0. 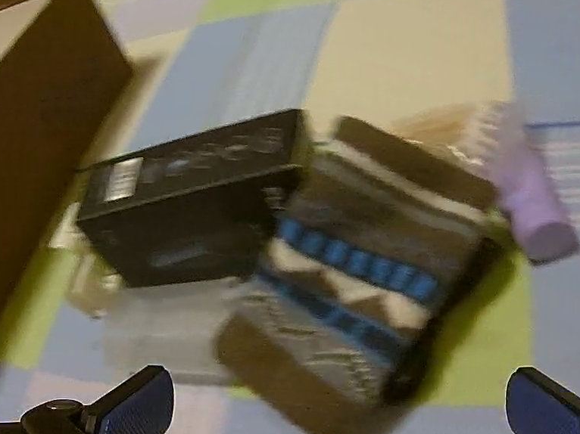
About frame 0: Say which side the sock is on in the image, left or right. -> Right
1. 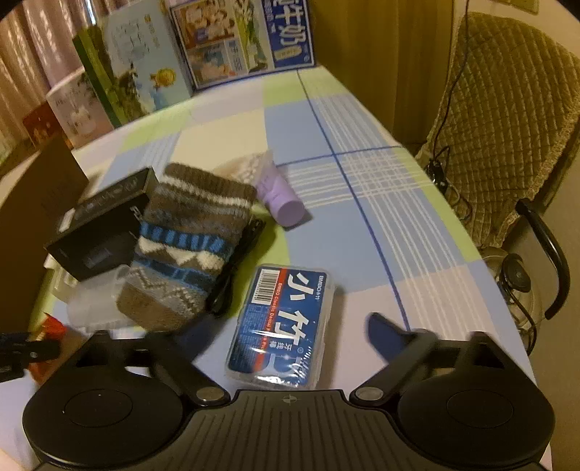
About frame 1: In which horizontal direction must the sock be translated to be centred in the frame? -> Right
